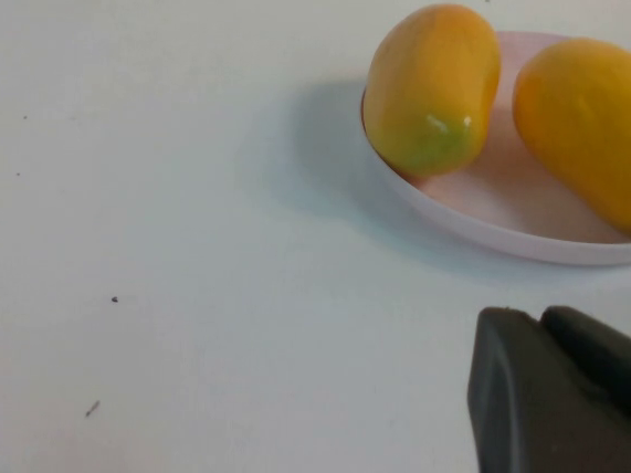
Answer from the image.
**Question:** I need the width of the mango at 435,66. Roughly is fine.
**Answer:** Somewhere near 6 cm.

